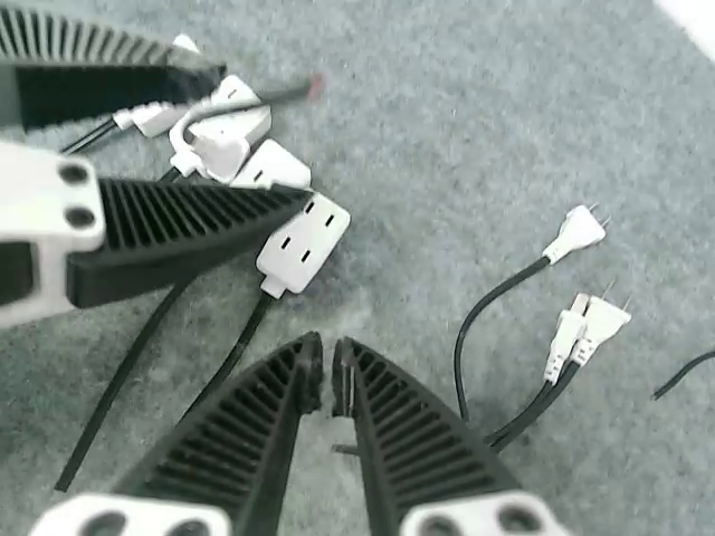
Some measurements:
Euclidean the spot at pixel 690,307–the spot at pixel 217,284 (cm):
27.5
straight-line distance the spot at pixel 387,393 to the spot at pixel 572,288 (cm):
21.6
the spot at pixel 217,284 depth (cm):
25.5
measured distance the spot at pixel 579,420 to the spot at pixel 318,179 (cm):
19.3
camera depth of the spot at pixel 690,307 (cm):
30.4
